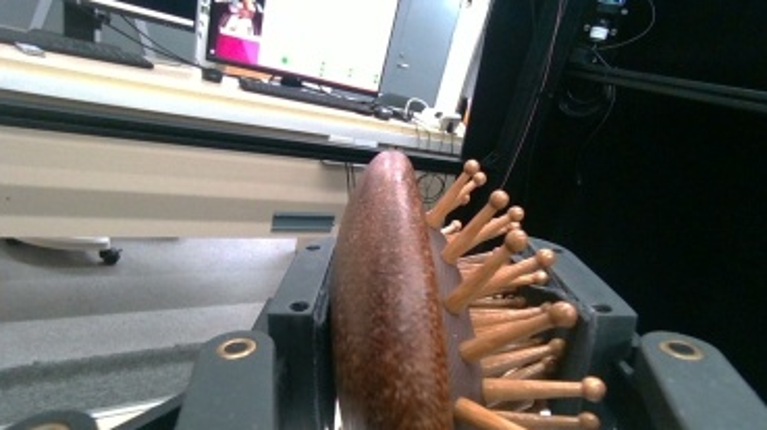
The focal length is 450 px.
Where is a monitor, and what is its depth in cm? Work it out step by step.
Location: (306, 40)
Edge pixels: (206, 24), (388, 47)
Span in pixels = √((388 - 206)² + (47 - 24)²) = 183 px
Physical span ≈ 61.5 cm
Distance = focal length · physical span / span in pixels = 450 · 61.5 / 183 = 151.2 cm
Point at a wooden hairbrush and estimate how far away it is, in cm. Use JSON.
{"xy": [422, 296], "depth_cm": 7.5}
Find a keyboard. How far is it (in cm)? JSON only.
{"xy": [55, 44], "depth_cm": 114.4}
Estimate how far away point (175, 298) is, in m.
1.545
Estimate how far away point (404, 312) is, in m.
0.072
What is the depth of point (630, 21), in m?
1.180
